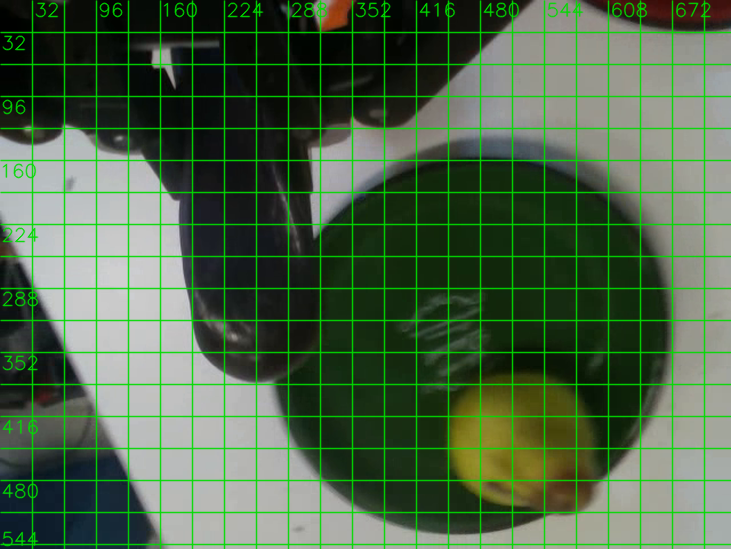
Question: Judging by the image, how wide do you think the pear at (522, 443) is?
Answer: Best guess: 80 mm.

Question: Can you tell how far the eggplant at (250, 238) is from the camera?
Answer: Approximately 161 mm.

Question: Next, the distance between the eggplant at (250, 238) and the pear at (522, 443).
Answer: Best guess: 251 mm.

